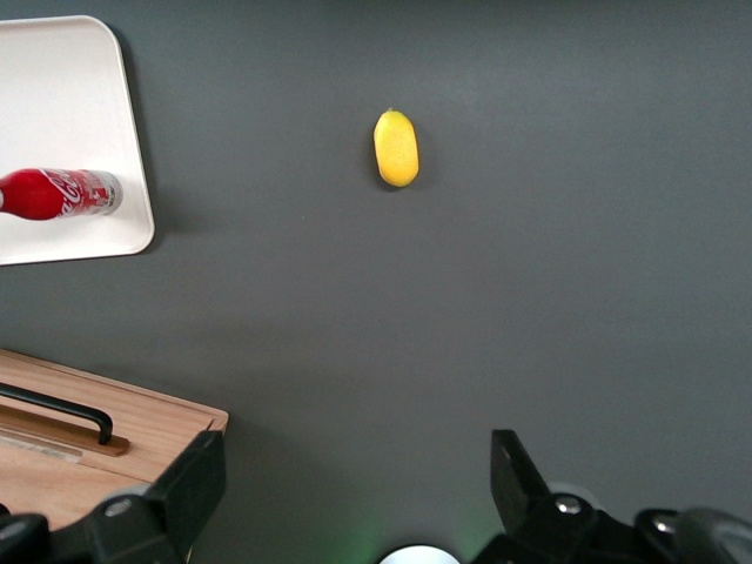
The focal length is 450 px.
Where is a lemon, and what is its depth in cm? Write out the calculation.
Location: (395, 141)
Endpoints: (391, 109), (401, 186)
Size in pixels = √((401 − 391)² + (186 − 109)²) = 78 px
Physical size ≈ 8.4 cm
Distance from the camera = focal length × physical size ÷ size in pixels = 450 × 8.4 ÷ 78 = 48.5 cm
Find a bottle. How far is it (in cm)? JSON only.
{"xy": [38, 194], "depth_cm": 40.3}
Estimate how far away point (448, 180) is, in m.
0.547
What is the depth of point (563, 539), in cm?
8.3
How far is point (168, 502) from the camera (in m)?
0.107
